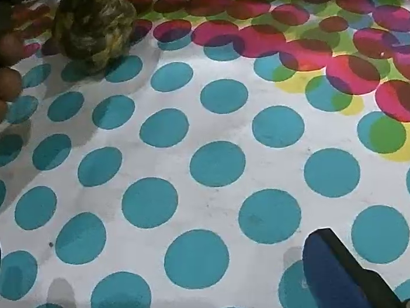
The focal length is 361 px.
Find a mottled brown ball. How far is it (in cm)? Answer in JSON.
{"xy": [95, 29], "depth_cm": 20.1}
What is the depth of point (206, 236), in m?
0.135
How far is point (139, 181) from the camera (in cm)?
16.2
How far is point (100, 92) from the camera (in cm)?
21.1
